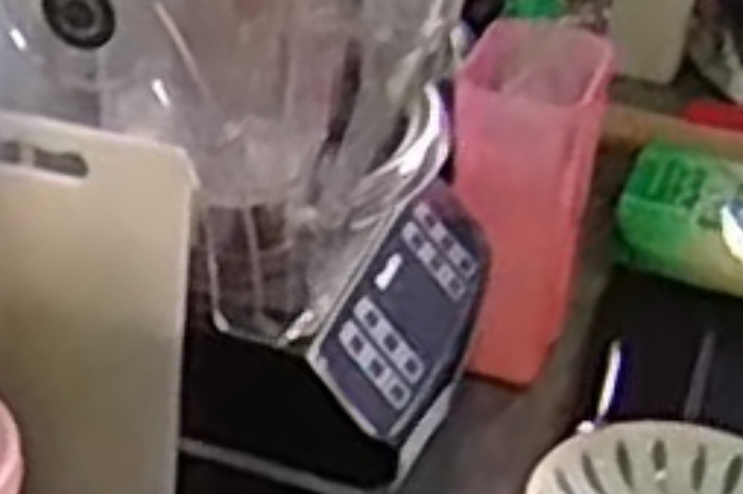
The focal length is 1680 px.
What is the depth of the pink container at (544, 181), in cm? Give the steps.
Endpoints: (546, 21), (477, 377)
Physical size ≈ 26.3 cm
Apparent size = √((546 - 477)² + (377 - 21)²) = 363 px
Depth = focal length · physical size / apparent size = 1680 · 26.3 / 363 = 121.7 cm
